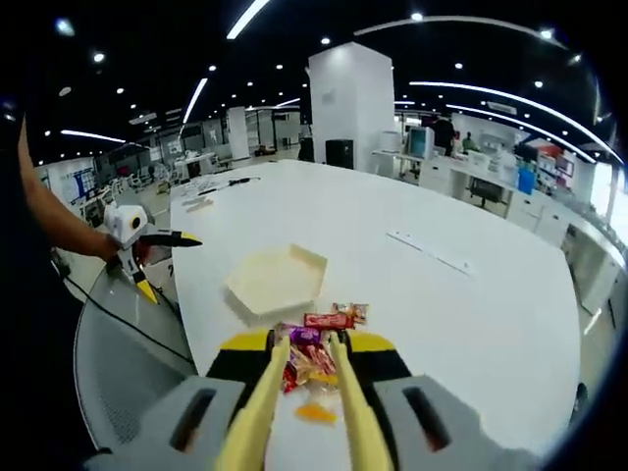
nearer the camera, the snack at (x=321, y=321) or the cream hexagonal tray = snack
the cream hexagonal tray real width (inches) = 8.1
